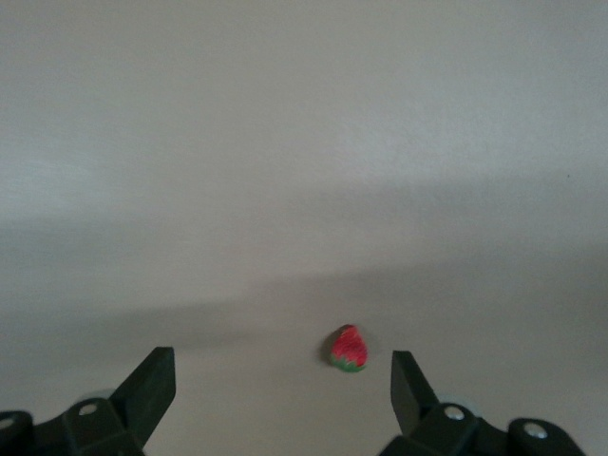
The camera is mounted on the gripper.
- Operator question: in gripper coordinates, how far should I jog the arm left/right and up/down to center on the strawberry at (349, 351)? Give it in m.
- 0.044 m to the right, 0.046 m down.
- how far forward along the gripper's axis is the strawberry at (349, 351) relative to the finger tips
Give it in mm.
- ~132 mm.
